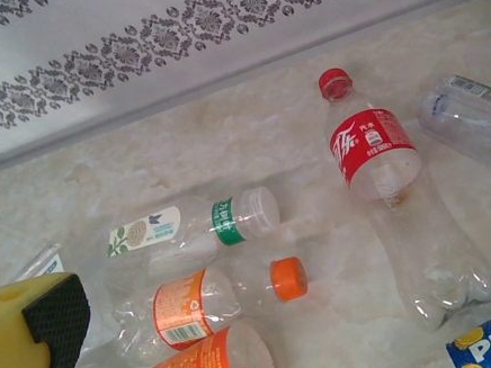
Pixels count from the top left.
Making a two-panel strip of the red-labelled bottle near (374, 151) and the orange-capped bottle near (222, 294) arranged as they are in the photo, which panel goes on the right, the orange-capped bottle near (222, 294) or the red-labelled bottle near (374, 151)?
The red-labelled bottle.
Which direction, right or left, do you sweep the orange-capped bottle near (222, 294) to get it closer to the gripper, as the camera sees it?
Right.
